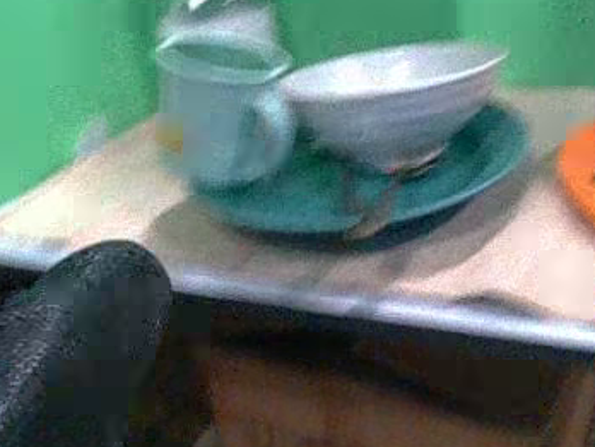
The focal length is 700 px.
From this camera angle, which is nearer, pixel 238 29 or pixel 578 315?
pixel 578 315

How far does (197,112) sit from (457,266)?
0.555 ft

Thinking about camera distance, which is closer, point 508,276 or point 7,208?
point 508,276

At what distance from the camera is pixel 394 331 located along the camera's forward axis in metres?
0.336

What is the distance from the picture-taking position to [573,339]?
295 millimetres

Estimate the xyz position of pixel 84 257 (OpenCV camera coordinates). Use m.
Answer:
(-0.027, 0.004, 0.089)

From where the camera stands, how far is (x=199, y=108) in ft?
1.304

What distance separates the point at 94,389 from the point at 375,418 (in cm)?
49.6

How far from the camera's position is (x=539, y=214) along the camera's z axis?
38.4 centimetres

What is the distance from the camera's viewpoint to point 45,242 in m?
0.467

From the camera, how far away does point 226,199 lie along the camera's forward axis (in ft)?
1.374

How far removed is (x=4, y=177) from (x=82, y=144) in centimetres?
7.2

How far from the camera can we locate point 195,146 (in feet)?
1.341

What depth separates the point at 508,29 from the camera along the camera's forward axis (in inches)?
21.49

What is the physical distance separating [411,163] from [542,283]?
127 mm

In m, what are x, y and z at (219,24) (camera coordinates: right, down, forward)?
(-0.063, -0.161, 0.564)

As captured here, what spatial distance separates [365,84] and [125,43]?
22.4 cm

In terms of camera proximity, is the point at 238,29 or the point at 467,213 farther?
the point at 238,29

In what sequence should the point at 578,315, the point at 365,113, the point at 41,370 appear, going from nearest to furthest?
the point at 41,370
the point at 578,315
the point at 365,113

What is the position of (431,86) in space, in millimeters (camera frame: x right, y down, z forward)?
(74, -76, 382)

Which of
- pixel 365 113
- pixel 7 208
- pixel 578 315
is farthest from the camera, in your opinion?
pixel 7 208

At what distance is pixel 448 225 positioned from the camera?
391 mm

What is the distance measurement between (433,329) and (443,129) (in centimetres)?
13.9
